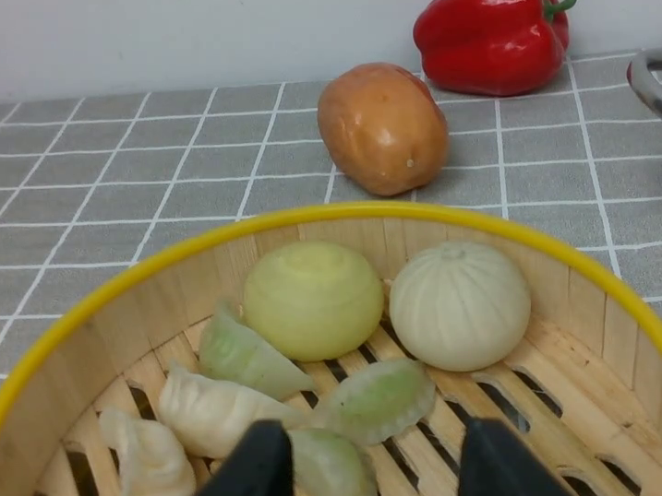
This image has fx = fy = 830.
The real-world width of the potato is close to 0.060m.
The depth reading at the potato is 0.409m.
